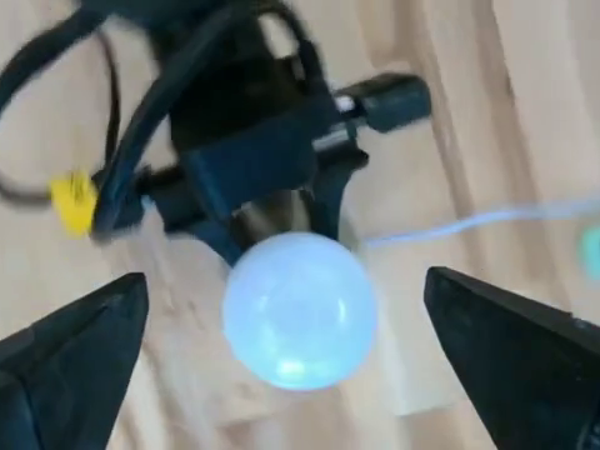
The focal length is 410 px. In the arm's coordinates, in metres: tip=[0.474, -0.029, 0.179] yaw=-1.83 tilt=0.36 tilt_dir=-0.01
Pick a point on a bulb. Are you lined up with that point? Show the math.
Bulb: at (300, 314)
Where the gripper would land: (288, 269)
Offset right in the picture ≈ 0.005 m
Offset up in the picture ≈ -0.018 m
Picture right, in the arm's axes = (cos(yaw), sin(yaw)) = (cos(-1.83), sin(-1.83)) = (-0.256, -0.967)
Picture up, in the arm's axes = (-sin(yaw), cos(yaw)) = (0.967, -0.256)
Move = offset right · picture right + offset up · picture up = 0.005 · (-0.256, -0.967) + (-0.018) · (0.967, -0.256) = (-0.019, 0.000) m
Target = tip + move = (0.474, -0.029) + (-0.019, 0.000) = (0.455, -0.029) m
Distance to move = √((-0.019)² + 0.000²) = 0.019 m
Lined up (within 0.02 m)? 0.019 < 0.02, so yes
